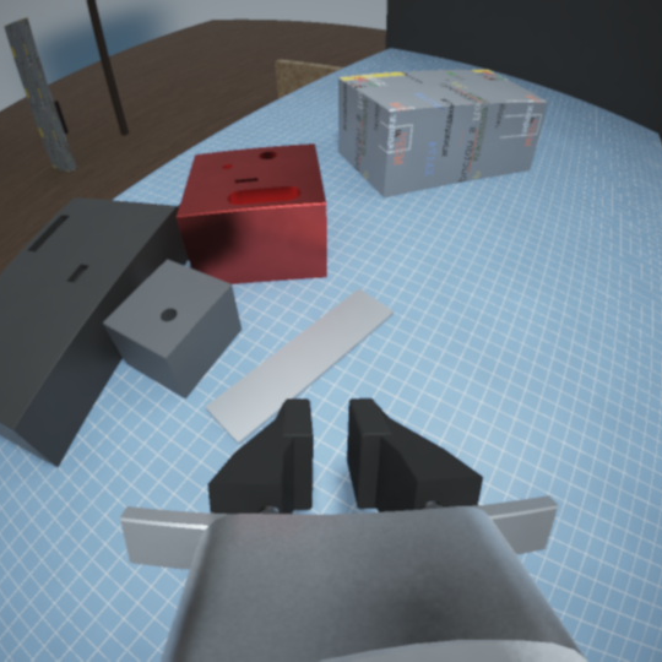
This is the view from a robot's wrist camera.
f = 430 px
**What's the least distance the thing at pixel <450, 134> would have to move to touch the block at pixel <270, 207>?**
approx. 6.1 cm

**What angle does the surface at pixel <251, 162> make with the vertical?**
approx. 89 deg

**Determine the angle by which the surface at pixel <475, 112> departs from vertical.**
approx. 0 deg

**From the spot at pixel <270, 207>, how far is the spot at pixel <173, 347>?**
approx. 10.4 cm

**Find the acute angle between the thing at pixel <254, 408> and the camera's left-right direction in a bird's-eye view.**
approx. 46 deg

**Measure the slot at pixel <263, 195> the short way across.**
approx. 1.8 cm

